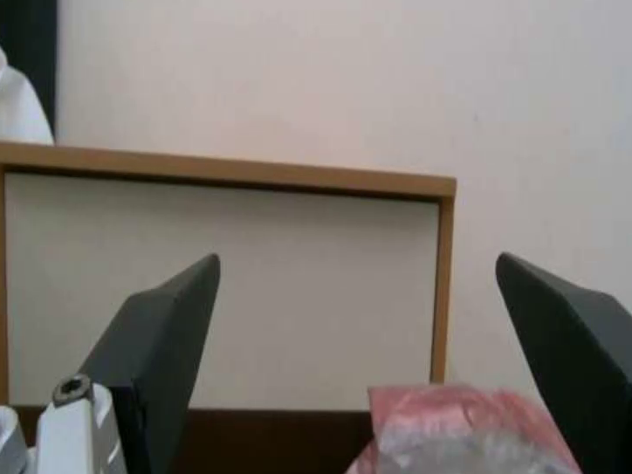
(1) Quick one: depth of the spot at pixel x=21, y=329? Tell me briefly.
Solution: About 34.5 cm from the camera.
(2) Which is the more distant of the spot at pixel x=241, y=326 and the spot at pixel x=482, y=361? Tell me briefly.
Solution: The spot at pixel x=482, y=361 is more distant.
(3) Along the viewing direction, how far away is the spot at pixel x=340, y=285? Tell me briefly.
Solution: About 37.1 cm from the camera.
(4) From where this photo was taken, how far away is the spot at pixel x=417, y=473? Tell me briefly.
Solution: 23.7 cm from the camera.
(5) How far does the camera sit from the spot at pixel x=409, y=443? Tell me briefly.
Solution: Around 25.2 cm.
